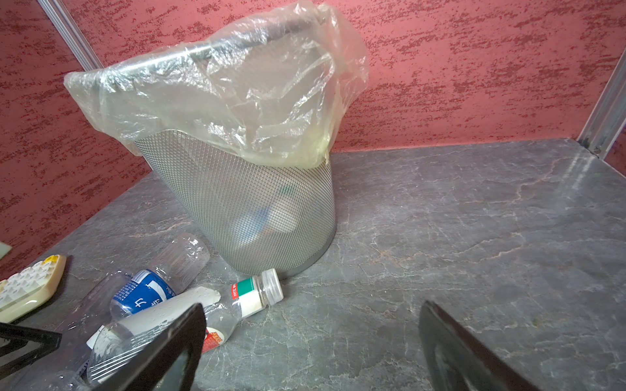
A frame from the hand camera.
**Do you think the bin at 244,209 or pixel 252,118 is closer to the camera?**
Pixel 252,118

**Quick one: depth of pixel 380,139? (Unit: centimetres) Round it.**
56 centimetres

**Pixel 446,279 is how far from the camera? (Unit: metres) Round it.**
0.28 metres

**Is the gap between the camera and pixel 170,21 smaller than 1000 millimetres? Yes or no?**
Yes

